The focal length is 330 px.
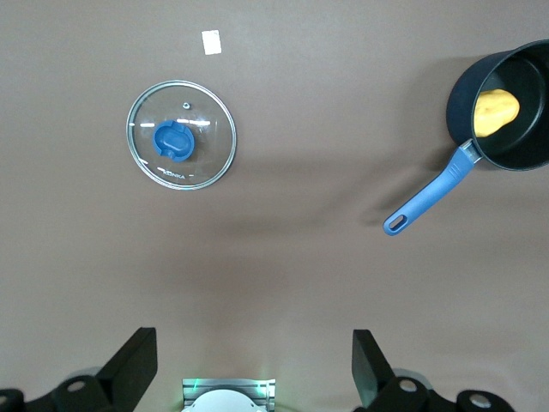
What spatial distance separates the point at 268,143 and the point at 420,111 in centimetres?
24.7

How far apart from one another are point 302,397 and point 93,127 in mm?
668

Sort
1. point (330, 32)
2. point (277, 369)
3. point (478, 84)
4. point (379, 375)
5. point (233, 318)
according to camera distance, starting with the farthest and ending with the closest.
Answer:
point (277, 369) → point (233, 318) → point (330, 32) → point (478, 84) → point (379, 375)

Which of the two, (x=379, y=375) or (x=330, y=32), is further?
(x=330, y=32)

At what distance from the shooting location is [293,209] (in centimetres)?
57.3

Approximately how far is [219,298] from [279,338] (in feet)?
0.49

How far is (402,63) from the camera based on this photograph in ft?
1.64

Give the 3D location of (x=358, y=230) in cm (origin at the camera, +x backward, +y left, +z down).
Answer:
(-58.8, -14.3, 3.7)

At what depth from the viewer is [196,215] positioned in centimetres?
57.4

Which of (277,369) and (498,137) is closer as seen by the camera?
(498,137)

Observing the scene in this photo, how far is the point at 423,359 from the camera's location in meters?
0.69

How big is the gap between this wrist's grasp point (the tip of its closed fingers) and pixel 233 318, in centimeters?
50.7

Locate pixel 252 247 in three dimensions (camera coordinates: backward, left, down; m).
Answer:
(-0.595, 0.044, 0.068)

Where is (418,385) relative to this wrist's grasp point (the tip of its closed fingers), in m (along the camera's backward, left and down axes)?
(0.061, -0.054, -0.007)

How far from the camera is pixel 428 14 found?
0.48 m

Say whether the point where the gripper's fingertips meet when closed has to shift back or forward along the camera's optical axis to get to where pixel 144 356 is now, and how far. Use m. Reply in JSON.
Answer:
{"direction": "back", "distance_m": 0.028}

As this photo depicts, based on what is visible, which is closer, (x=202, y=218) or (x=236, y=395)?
(x=202, y=218)

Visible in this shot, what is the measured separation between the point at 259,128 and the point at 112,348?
0.53 metres

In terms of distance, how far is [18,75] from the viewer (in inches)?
19.46

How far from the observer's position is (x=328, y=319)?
64.9cm

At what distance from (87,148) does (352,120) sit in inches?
16.81

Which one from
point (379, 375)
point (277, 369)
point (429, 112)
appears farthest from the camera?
point (277, 369)

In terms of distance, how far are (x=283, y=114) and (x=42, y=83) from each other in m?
0.37

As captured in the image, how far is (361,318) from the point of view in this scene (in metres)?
0.65

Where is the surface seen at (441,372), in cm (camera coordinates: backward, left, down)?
(-70.0, -34.9, 34.5)

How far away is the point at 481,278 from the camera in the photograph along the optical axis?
0.62 meters

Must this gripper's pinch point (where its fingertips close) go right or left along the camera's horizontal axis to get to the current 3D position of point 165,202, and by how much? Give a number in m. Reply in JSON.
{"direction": "left", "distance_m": 0.180}
